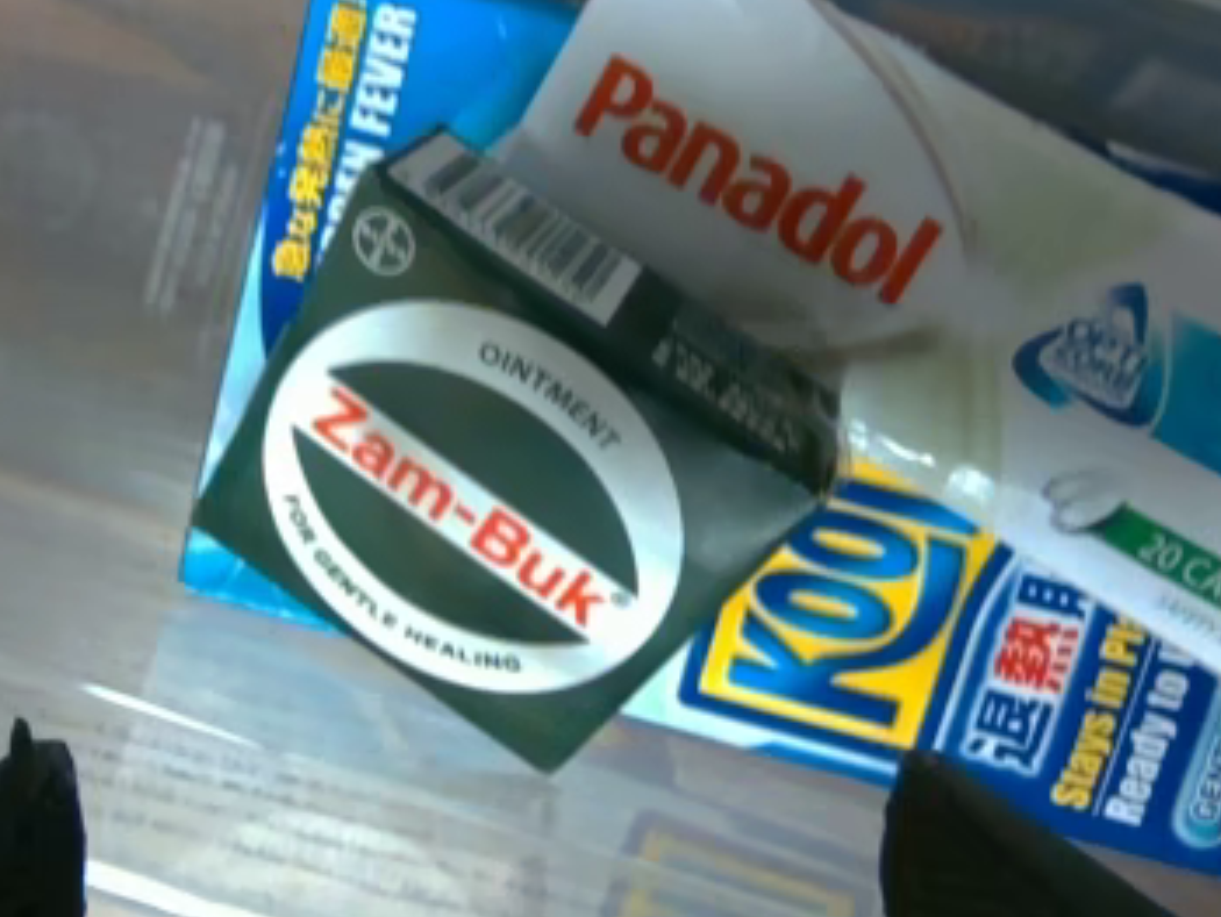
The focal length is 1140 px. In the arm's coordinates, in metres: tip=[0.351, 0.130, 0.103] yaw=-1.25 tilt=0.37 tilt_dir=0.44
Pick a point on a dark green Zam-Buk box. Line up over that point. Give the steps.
Dark green Zam-Buk box: pixel (528, 461)
Where the gripper would land: (499, 685)
Gap right in the image: about 0.004 m
Gap up in the image: about 0.028 m
Image right, in the arm's axes = (cos(yaw), sin(yaw)) = (cos(-1.25), sin(-1.25)) = (0.315, -0.949)
Image up, in the arm's axes = (-sin(yaw), cos(yaw)) = (0.949, 0.315)
Move = gap right * image right + gap up * image up = 0.004 * (0.315, -0.949) + 0.028 * (0.949, 0.315) = (0.028, 0.005) m
Target = tip + move = (0.351, 0.130) + (0.028, 0.005) = (0.379, 0.135) m
Distance to move = sqrt(0.028^2 + 0.005^2) = 0.028 m
Lined up before the move (within 0.02 m)? 0.028 >= 0.02, so no
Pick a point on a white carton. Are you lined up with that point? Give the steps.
White carton: pixel (1163, 395)
Where the gripper would land: (499, 685)
Gap right in the image: about 0.084 m
Gap up in the image: about 0.035 m
Image right, in the arm's axes = (cos(yaw), sin(yaw)) = (cos(-1.25), sin(-1.25)) = (0.315, -0.949)
Image up, in the arm's axes = (-sin(yaw), cos(yaw)) = (0.949, 0.315)
Move = gap right * image right + gap up * image up = 0.084 * (0.315, -0.949) + 0.035 * (0.949, 0.315) = (0.060, -0.069) m
Target = tip + move = (0.351, 0.130) + (0.060, -0.069) = (0.411, 0.061) m
Distance to move = sqrt(0.060^2 + (-0.069)^2) = 0.091 m
Lined up (within 0.02 m)? 0.091 >= 0.02, so no
